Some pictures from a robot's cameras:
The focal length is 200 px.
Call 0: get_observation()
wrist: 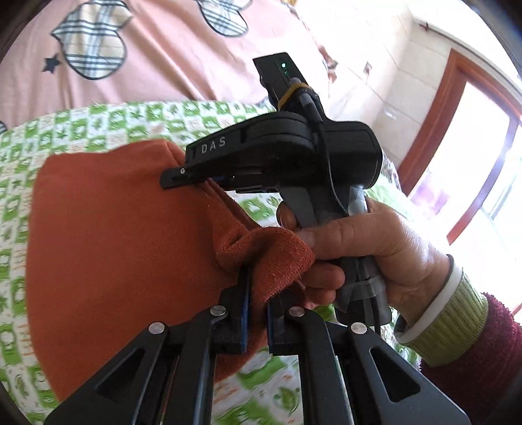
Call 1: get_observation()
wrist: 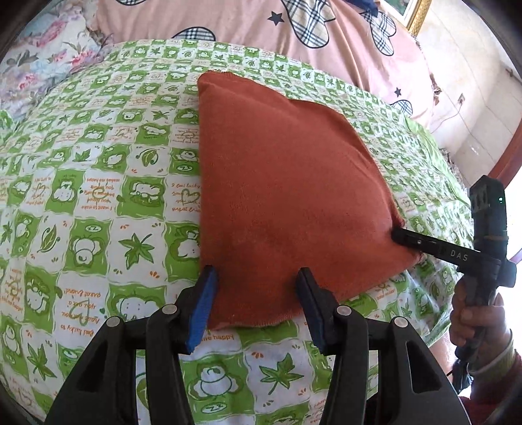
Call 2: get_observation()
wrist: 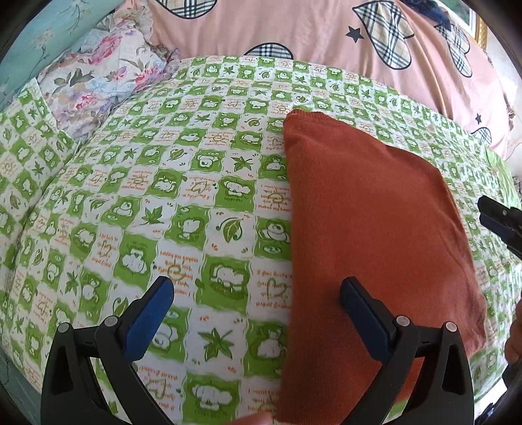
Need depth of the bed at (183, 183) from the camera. It's roughly 20.8 centimeters from the lens.
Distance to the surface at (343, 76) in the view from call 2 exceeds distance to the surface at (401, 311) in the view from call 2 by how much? That's about 25.0 centimeters.
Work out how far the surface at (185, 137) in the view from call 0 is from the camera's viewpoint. Maybe 32.9 centimeters.
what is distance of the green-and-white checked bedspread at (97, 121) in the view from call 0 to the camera About 25.8 centimeters.
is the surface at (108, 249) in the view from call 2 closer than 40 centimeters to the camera yes
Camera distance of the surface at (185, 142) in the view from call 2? Looks like 25.1 centimeters.
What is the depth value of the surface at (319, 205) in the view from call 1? Approximately 15.5 centimeters.
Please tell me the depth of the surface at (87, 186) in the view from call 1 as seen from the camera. Maybe 13.0 centimeters.
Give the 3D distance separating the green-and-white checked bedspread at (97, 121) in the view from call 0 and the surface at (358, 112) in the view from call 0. The distance is about 157.1 centimeters.
